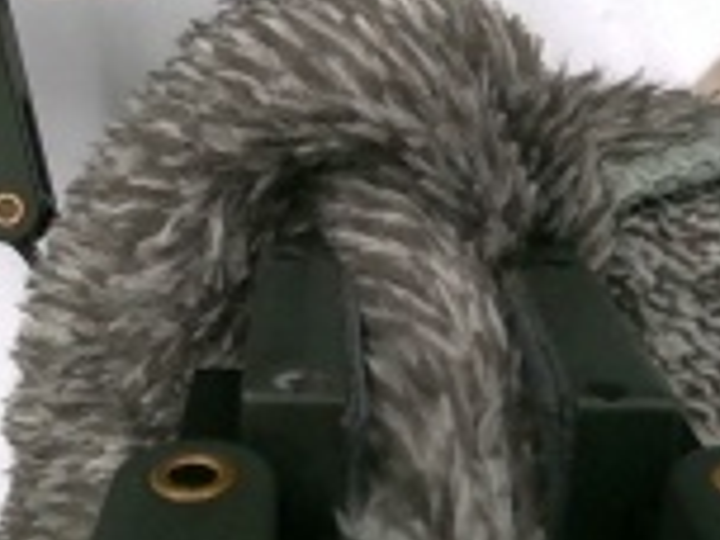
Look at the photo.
**Question:** Depth estimate for the spot at pixel [675, 423], please. Give it in centimetres.
**Answer:** Approximately 7.6 cm.

**Question:** Does the spot at pixel [480, 513] appear deeper in the image than the spot at pixel [504, 78]?
**Answer:** No

**Question:** What's the camera's distance to the spot at pixel [386, 54]? Give it in centimetres.
**Answer:** About 9.3 cm from the camera.

**Question:** What distance is the spot at pixel [395, 457] from the camera at? Give it in centimetres.
**Answer:** The spot at pixel [395, 457] sits about 8.0 cm away.

**Question:** Let me know the depth of the spot at pixel [395, 466]. Give it in centimetres.
**Answer:** Maybe 7.9 cm.

**Question:** The spot at pixel [428, 414] is less than 13 cm from camera, true?
**Answer:** Yes

